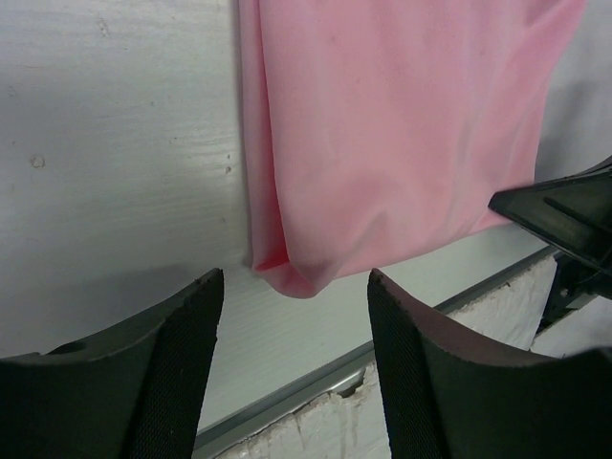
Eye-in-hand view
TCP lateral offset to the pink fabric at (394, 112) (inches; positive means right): 2
